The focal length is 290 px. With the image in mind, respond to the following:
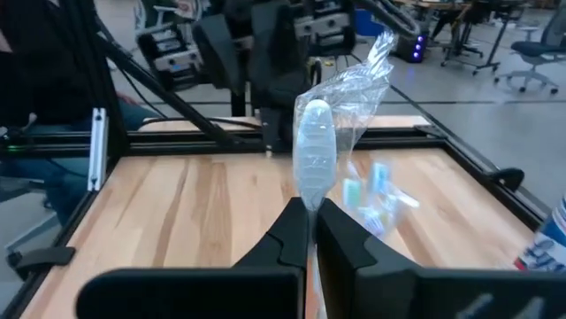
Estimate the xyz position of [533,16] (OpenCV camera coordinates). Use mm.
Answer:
(3708, -2120, 4212)

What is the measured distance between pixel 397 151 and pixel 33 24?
1129 mm

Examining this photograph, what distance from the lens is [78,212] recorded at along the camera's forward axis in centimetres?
45.8

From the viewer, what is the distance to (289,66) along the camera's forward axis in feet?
0.784

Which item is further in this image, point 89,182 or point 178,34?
point 89,182

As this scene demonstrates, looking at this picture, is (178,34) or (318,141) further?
(178,34)

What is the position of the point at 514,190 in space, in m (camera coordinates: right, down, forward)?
(0.462, 0.059, 0.567)

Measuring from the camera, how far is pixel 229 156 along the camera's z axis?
2.016 feet

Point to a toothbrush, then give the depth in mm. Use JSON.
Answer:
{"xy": [315, 159], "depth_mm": 93}

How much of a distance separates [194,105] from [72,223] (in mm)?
2634

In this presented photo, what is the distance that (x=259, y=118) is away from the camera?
0.755 metres

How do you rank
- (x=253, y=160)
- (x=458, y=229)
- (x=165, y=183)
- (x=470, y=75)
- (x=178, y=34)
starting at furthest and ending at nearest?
1. (x=470, y=75)
2. (x=253, y=160)
3. (x=165, y=183)
4. (x=458, y=229)
5. (x=178, y=34)

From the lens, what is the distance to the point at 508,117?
10.120 feet

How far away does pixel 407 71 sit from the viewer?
14.083 feet

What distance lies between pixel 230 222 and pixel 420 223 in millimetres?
313

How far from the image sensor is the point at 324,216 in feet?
0.285

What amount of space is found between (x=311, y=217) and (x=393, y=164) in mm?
583

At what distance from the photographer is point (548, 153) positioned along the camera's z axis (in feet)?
8.150
